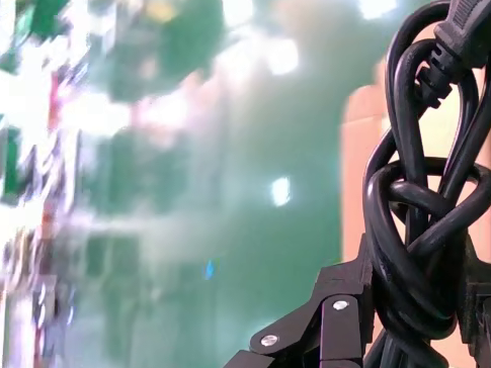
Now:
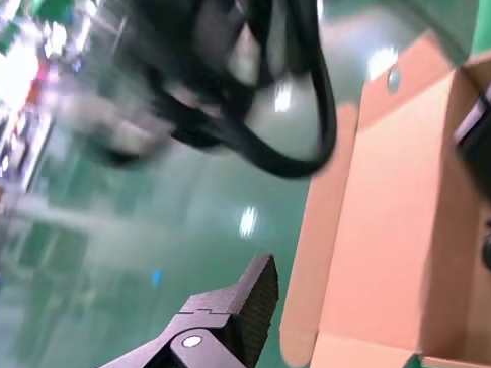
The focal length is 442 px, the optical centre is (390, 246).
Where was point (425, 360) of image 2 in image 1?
out of view
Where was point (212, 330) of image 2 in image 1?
on the gripper
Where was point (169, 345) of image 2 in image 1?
on the gripper
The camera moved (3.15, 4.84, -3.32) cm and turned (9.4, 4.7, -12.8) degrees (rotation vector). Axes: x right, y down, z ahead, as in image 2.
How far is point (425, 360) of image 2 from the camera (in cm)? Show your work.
Same point in image 1: out of view, so can't triangulate
Depth by eye ~ 31.2 cm
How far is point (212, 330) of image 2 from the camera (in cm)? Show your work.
Same point in image 1: it moves with the camera, so can't triangulate
Depth by eye ~ 11.3 cm
